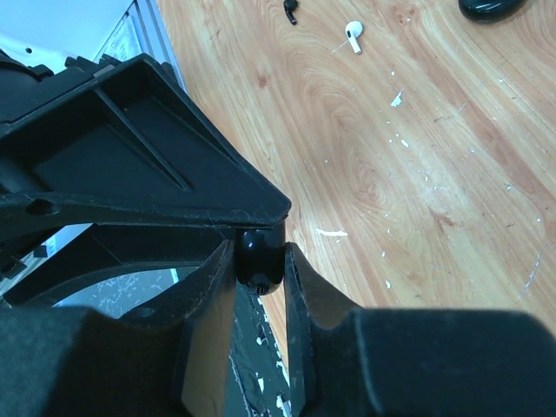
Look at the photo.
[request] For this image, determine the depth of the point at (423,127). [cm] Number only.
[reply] 29.2
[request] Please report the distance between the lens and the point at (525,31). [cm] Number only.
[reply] 25.6
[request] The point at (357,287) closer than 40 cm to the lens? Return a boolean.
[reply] True
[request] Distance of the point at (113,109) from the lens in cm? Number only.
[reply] 11.7
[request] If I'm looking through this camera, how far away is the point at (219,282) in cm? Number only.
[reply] 9.9
